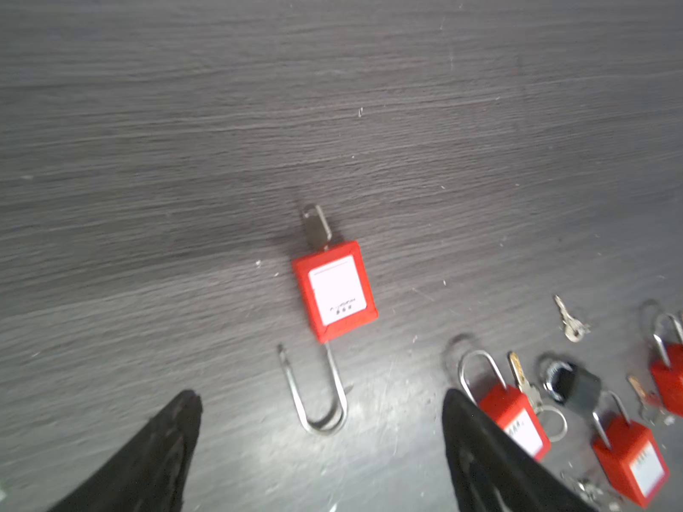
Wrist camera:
Robot, how far forward along the gripper's pointing direction is the key at [578, 329] from your fingertips? Give it in mm. Answer in JSON. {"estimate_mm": 116}
How far ahead, along the approach direction, is the black padlock at [572, 385] from the gripper fingers? Give it in mm. Answer in JSON. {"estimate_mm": 87}
you're the gripper. is the red padlock at [626, 449] less than 700 mm from your fingertips? Answer in JSON. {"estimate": true}
Need the left-right offset of the key at [578, 329] wrt the fingertips. Give it in mm. Answer in JSON. Count right as positive. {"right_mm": 215}
